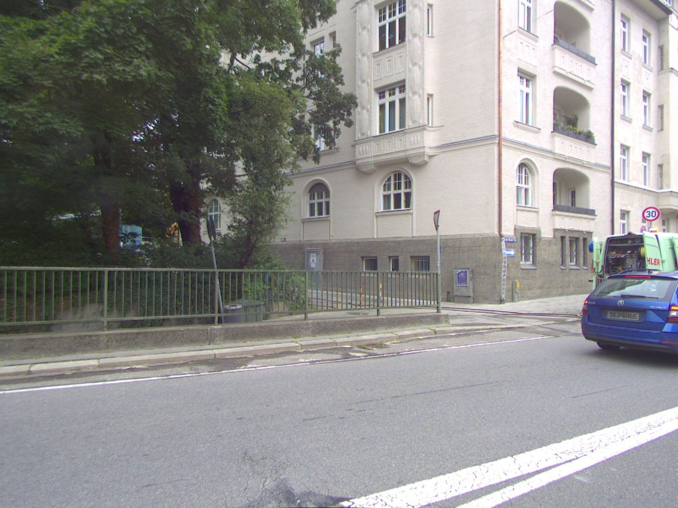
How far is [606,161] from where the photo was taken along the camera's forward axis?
2330 cm

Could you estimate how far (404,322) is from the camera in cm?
977

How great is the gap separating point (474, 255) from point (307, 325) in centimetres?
1138

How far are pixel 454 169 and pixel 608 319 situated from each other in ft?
41.5

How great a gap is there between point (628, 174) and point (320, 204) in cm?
1801

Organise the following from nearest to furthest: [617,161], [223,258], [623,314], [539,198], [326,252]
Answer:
1. [623,314]
2. [223,258]
3. [539,198]
4. [326,252]
5. [617,161]

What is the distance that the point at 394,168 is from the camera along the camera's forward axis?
20663 mm

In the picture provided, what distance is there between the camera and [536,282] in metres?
19.1

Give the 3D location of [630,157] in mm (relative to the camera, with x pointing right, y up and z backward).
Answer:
(16954, 5410, -24875)

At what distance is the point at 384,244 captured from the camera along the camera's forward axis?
20495mm

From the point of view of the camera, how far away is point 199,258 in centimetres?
1373

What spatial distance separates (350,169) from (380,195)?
7.20 feet

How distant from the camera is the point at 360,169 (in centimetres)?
2154

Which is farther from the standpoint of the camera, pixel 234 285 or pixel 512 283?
pixel 512 283

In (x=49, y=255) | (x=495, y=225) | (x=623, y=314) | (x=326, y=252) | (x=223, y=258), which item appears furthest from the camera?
(x=326, y=252)

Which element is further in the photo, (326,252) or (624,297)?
(326,252)

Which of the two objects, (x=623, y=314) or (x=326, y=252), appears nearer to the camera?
(x=623, y=314)

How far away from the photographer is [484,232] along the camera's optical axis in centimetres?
1758

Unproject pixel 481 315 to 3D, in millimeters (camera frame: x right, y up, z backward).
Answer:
(4286, -1797, -12738)

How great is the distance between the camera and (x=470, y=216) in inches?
710

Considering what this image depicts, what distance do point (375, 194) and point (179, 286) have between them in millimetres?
11213

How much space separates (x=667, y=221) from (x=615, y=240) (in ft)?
62.3

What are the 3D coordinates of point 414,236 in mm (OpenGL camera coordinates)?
(3477, 813, -19513)
